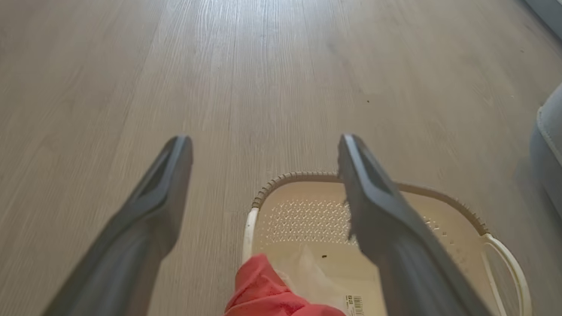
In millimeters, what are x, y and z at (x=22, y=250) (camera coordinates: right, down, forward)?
(-349, 125, 504)

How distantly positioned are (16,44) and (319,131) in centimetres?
64.3

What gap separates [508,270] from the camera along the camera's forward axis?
0.428m

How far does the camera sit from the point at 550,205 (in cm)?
72.0

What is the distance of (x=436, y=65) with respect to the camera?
92.7 centimetres

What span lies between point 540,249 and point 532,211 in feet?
0.249

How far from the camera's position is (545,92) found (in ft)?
3.094

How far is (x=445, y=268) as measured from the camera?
6.4cm

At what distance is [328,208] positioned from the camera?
1.680 ft

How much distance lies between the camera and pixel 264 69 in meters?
0.801

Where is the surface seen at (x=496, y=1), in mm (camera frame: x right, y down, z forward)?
(763, -548, 1229)

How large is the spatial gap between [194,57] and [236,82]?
0.379ft

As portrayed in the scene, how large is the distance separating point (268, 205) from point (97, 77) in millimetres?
475

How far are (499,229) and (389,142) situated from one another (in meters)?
0.238

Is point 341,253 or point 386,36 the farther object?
point 386,36

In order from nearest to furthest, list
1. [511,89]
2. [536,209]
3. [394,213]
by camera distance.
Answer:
[394,213]
[536,209]
[511,89]

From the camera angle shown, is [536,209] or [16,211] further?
[536,209]

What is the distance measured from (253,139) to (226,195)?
0.127 metres

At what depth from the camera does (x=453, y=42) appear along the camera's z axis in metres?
1.010

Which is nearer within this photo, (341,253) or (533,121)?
(341,253)

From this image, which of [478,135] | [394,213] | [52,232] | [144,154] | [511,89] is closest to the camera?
[394,213]

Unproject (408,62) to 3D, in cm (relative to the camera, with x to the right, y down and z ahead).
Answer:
(32.4, -24.4, 91.3)

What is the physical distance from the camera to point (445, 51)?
97.3cm
